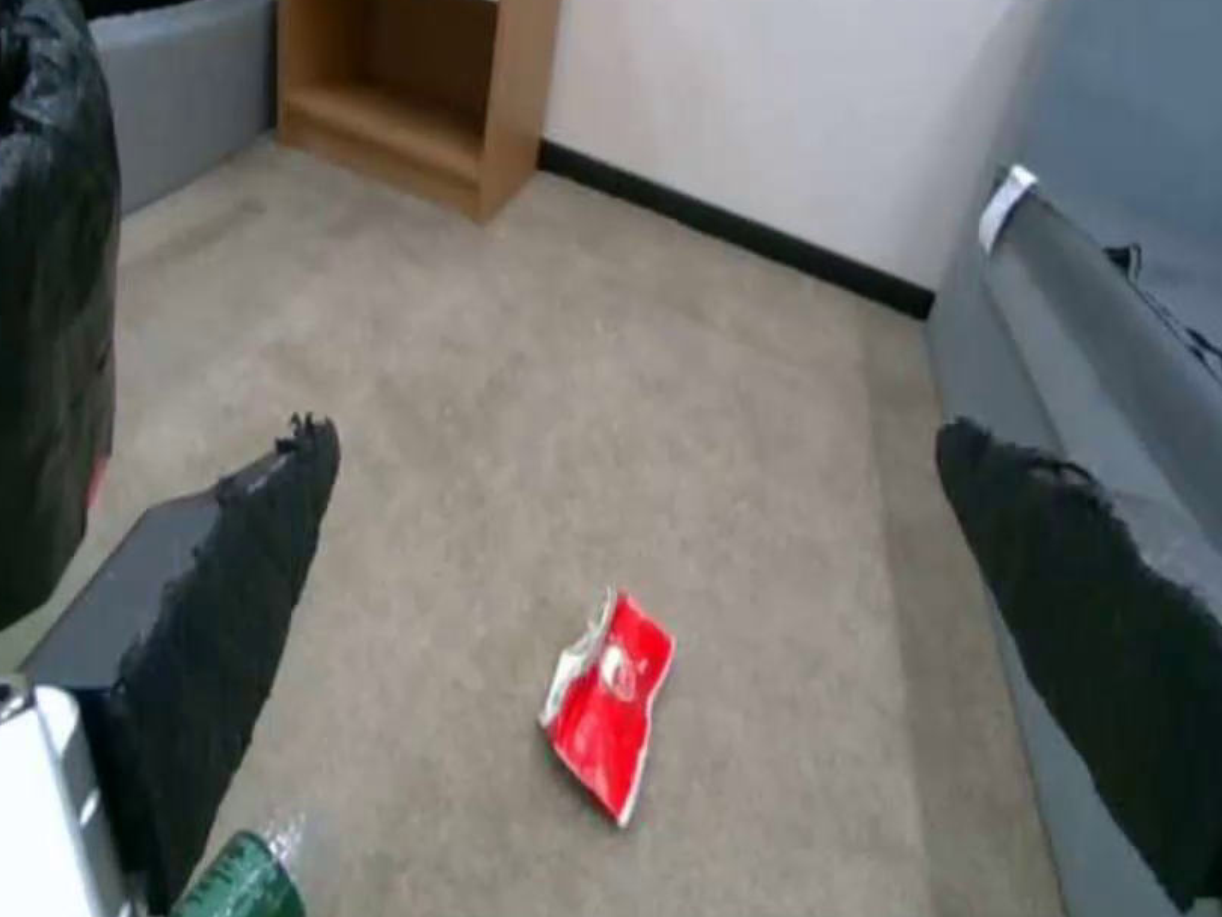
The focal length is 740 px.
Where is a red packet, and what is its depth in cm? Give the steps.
Position in the image: (605, 697)
Edge pixels: (549, 690), (651, 716)
Span in pixels = √((651 − 549)² + (716 − 690)²) = 105 px
True span ≈ 8.8 cm
Depth = focal length × true span ÷ span in pixels = 740 × 8.8 ÷ 105 = 62.0 cm
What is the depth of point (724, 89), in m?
1.40
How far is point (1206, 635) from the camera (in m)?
0.08
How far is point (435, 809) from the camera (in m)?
0.53
